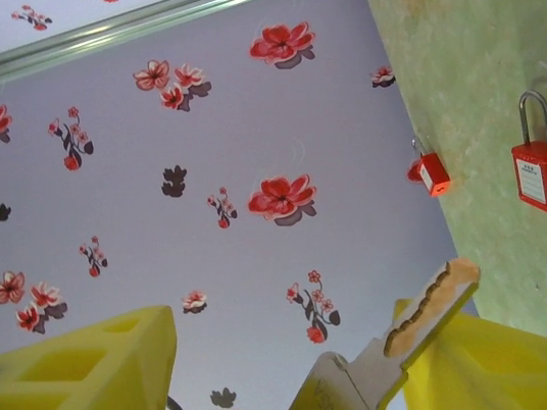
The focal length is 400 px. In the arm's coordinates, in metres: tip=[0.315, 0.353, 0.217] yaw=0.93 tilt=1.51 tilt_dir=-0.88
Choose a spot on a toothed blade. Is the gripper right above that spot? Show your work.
Toothed blade: at (427, 314)
Where the gripper would land: right of the image
Gap right in the image ≈ -0.002 m
Gap up in the image ≈ 0.013 m
Image right, in the arm's axes = (cos(yaw), sin(yaw)) = (cos(0.93), sin(0.93)) = (0.598, 0.802)
Image up, in the arm's axes = (-sin(yaw), cos(yaw)) = (-0.802, 0.598)
Move = gap right * image right + gap up * image up = -0.002 * (0.598, 0.802) + 0.013 * (-0.802, 0.598) = (-0.012, 0.006) m
Target = tip + move = (0.315, 0.353) + (-0.012, 0.006) = (0.303, 0.359) m
Distance to move = sqrt((-0.012)^2 + 0.006^2) = 0.013 m
Lined up (within 0.02 m)? 0.013 < 0.02, so yes
